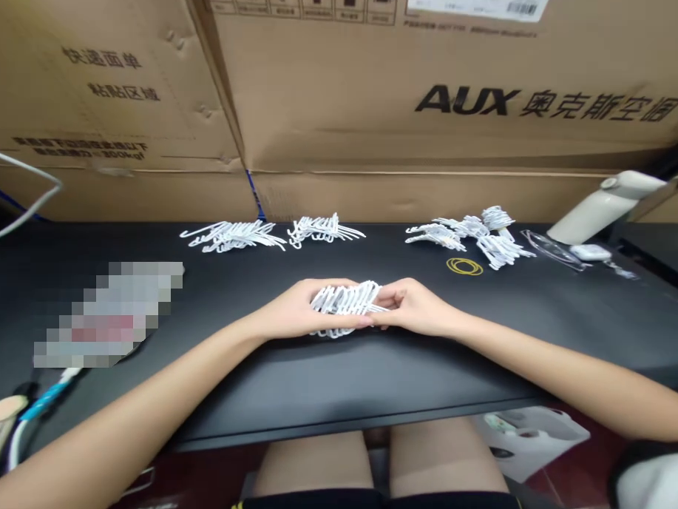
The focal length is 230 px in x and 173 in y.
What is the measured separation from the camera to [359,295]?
9.45 inches

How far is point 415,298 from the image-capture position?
9.45 inches

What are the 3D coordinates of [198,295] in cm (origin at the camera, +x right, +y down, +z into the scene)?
(-19.1, 7.6, 33.8)

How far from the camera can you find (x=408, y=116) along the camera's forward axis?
0.982ft

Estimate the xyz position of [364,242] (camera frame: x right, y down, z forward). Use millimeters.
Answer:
(48, -29, 419)

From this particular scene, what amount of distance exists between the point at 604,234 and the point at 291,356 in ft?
2.26

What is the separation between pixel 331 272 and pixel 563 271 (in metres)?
0.41

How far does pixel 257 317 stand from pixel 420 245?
12.46 inches

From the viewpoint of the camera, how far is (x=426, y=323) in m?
0.23

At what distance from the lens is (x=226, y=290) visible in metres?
0.34

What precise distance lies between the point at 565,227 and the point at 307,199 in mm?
523

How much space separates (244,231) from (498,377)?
1.376 feet

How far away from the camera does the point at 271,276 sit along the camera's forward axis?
36.6 cm

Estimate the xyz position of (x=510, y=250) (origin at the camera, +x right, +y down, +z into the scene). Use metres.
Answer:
(0.284, -0.009, 0.358)

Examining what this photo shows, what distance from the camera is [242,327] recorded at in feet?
0.73

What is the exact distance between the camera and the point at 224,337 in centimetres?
21.5

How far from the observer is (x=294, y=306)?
0.778 feet
